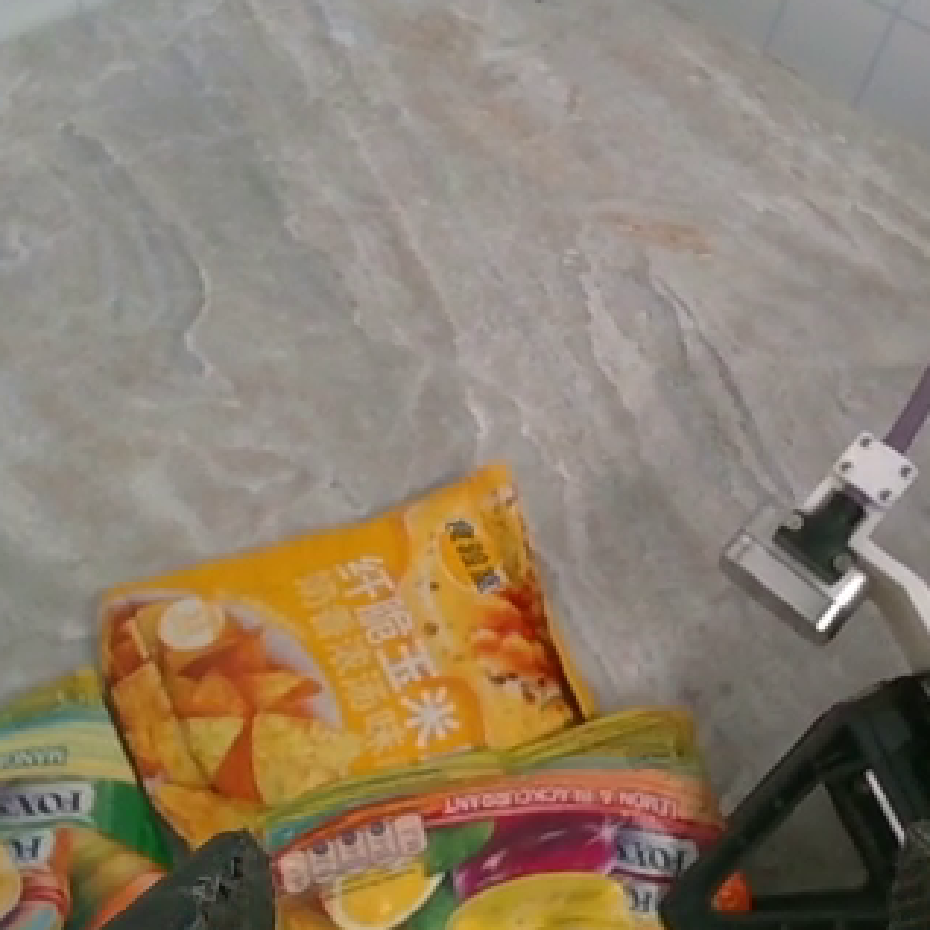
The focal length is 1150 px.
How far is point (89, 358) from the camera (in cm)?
44.6
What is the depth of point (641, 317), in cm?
51.7
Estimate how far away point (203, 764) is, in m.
0.342
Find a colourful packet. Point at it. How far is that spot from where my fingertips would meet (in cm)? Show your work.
Where the fingertips would meet: at (583, 888), depth ≈ 9.6 cm
Colourful packet: at (299, 665), depth ≈ 35.9 cm
Ahead = object depth - fingertip depth = 35.9 - 9.6 = 26.3 cm
Right of the fingertips ≈ -8.5 cm
Down from the fingertips ≈ 2.1 cm
Distance = sqrt(ahead^2 + right^2 + down^2) = sqrt(26.3^2 + (-8.5)^2 + 2.1^2) = 27.7 cm
